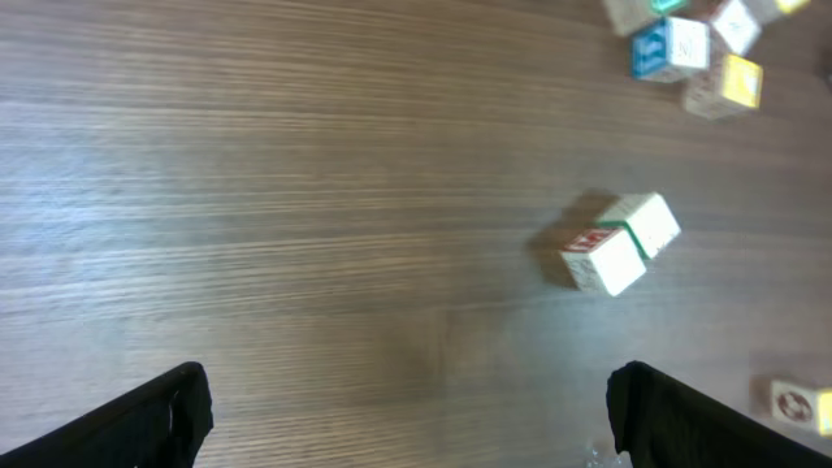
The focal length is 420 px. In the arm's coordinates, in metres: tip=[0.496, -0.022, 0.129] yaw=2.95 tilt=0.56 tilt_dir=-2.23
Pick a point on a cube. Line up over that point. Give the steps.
Cube: at (602, 259)
Going straight down, the gripper lands at: (344, 306)
Gap right in the image ≈ 0.144 m
Gap up in the image ≈ 0.026 m
Image right, in the arm's axes = (cos(yaw), sin(yaw)) = (cos(2.95), sin(2.95)) = (-0.982, 0.190)
Image up, in the arm's axes = (-sin(yaw), cos(yaw)) = (-0.190, -0.982)
Move = gap right × image right + gap up × image up = 0.144 × (-0.982, 0.190) + 0.026 × (-0.190, -0.982) = (-0.146, 0.002) m
New position = tip + move = (0.496, -0.022) + (-0.146, 0.002) = (0.350, -0.020) m
Distance to move = √((-0.146)² + 0.002²) = 0.146 m
Lined up to begin with (within 0.02 m)? 0.146 ≥ 0.02, so no
